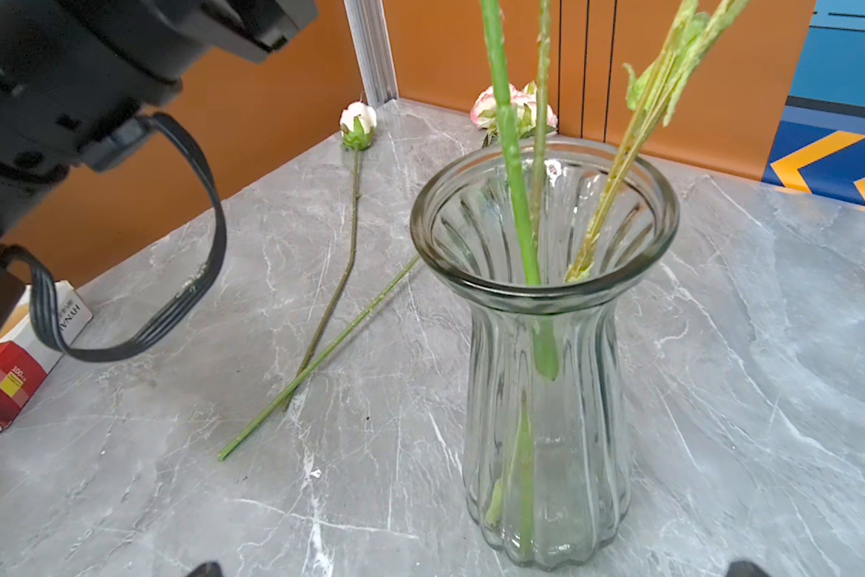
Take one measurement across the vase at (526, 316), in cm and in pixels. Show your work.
Physical size ≈ 21.5 cm
Edges: (487, 540), (558, 138)
Size in pixels = √((558 − 487)² + (540 − 138)²) = 408 px
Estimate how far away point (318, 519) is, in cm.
33.9
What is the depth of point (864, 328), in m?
0.406
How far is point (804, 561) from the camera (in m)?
0.291
